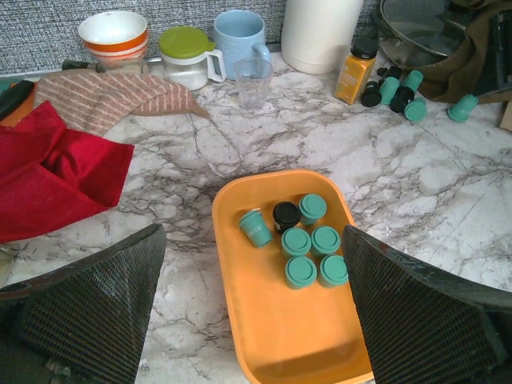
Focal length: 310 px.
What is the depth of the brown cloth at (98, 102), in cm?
48.9
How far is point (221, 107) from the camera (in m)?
0.556
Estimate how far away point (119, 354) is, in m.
0.103
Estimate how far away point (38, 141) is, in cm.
45.6
